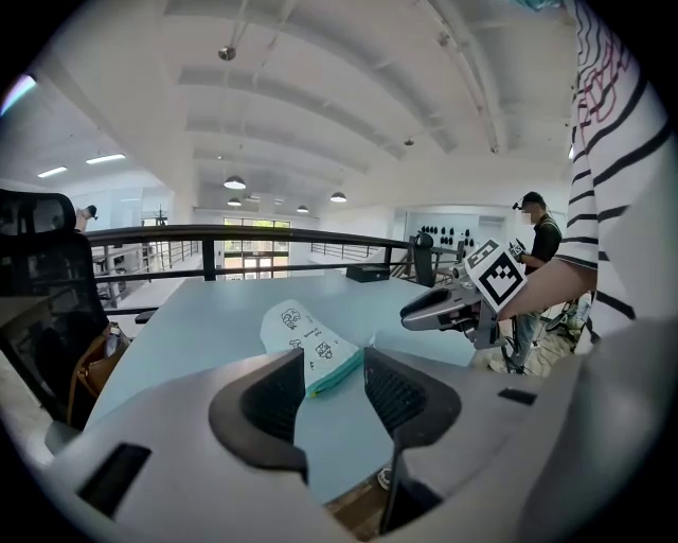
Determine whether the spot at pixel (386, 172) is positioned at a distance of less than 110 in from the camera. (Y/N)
N.

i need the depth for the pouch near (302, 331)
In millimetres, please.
273 mm or so.

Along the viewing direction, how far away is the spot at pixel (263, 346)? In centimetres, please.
I'd estimate 29 cm.

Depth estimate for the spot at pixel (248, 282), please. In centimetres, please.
Roughly 69 cm from the viewpoint.

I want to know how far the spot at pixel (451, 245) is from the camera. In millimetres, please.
Close to 5017 mm.

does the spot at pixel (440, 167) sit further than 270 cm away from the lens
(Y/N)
Y.

